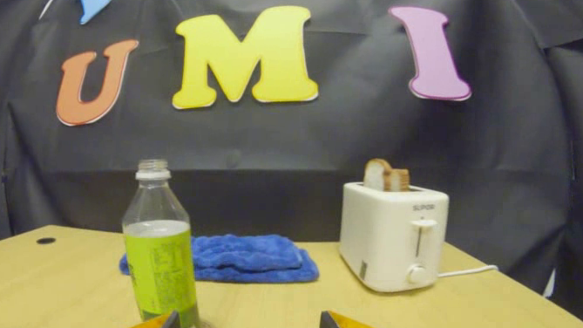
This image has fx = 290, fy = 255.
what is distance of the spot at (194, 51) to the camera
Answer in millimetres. 674 millimetres or so.
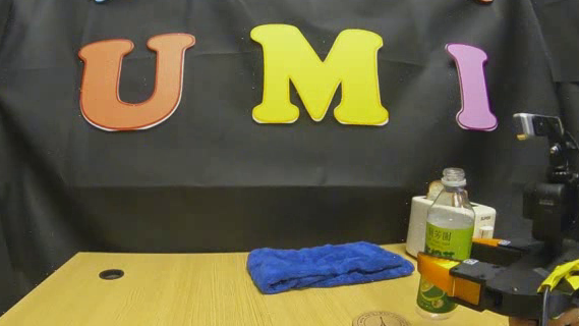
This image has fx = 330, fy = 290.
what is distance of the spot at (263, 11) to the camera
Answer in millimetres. 769 millimetres or so.
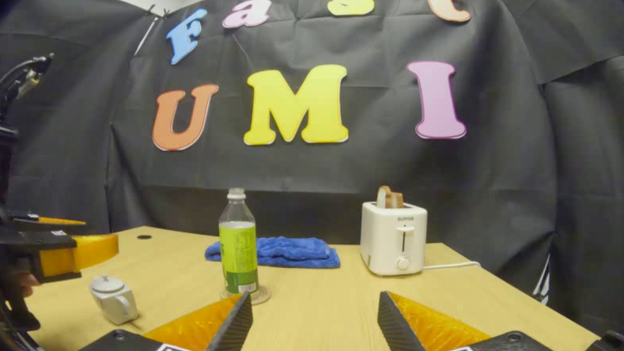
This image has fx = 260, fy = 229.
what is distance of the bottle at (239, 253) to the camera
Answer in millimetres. 379 millimetres or so.
